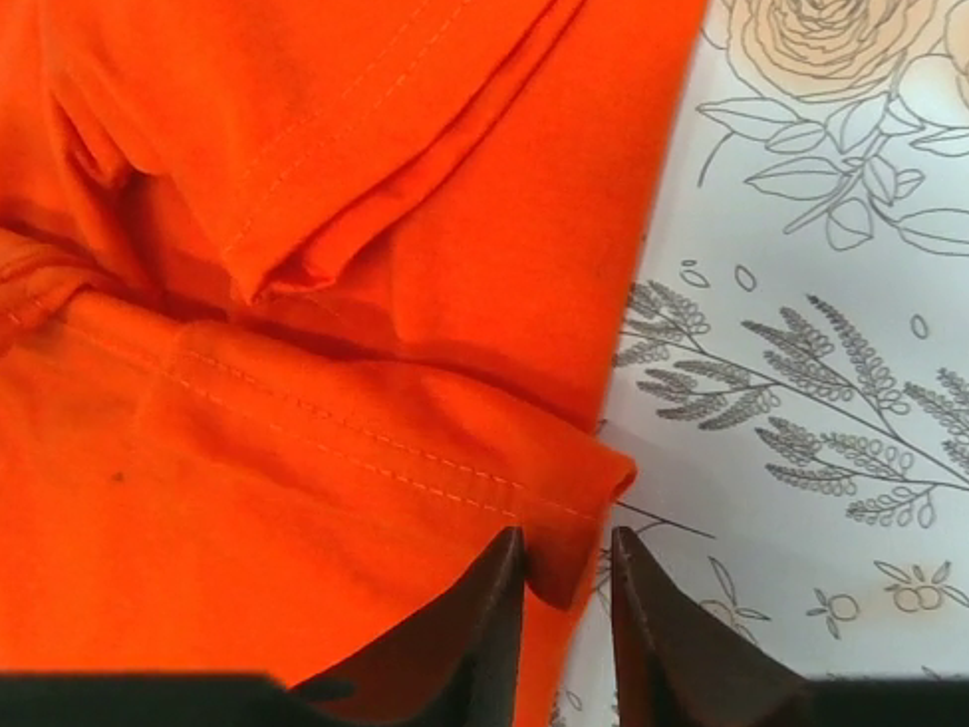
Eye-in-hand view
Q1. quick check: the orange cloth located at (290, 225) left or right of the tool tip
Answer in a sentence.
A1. The lateral correction needed for the orange cloth located at (290, 225) is to the left.

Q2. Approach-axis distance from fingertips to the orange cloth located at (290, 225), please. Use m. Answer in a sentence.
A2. Along the gripper's pointing direction, the orange cloth located at (290, 225) lies ahead of the fingertips by 0.055 metres.

